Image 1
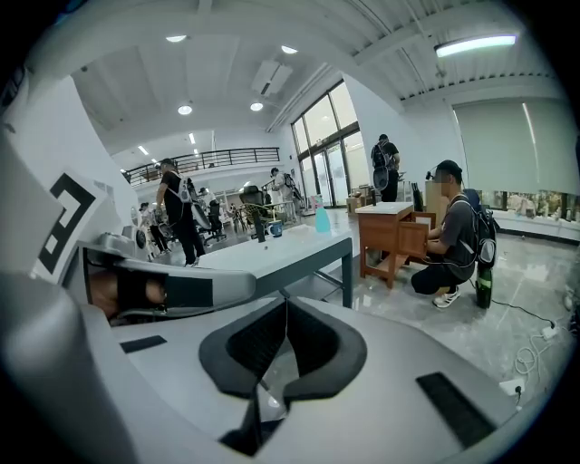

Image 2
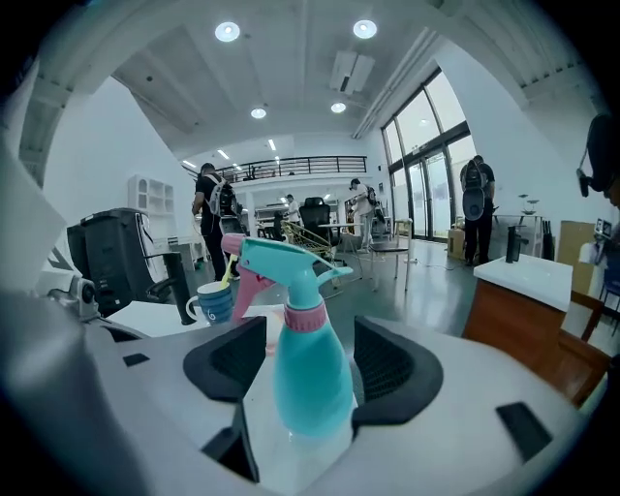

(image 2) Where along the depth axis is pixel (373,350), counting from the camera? Roughly 0.07 m.
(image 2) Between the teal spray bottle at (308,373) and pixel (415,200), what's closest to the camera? That's the teal spray bottle at (308,373).
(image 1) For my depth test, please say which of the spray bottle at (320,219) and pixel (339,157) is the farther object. Pixel (339,157), by depth.
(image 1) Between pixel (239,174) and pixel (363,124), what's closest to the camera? Going with pixel (363,124).
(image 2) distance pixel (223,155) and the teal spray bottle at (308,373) Looks like 6.78 m.
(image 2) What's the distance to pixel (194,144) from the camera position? Roughly 4.04 m from the viewpoint.
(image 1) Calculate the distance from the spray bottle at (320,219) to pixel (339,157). Roughly 4.40 m.
